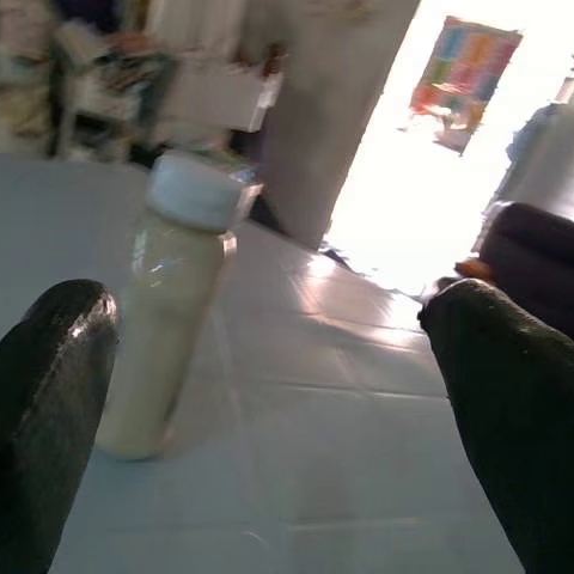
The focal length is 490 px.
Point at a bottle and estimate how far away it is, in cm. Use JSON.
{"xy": [171, 303], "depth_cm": 20.2}
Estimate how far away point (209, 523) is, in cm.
22.3
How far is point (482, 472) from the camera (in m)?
0.080
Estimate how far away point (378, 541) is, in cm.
24.9
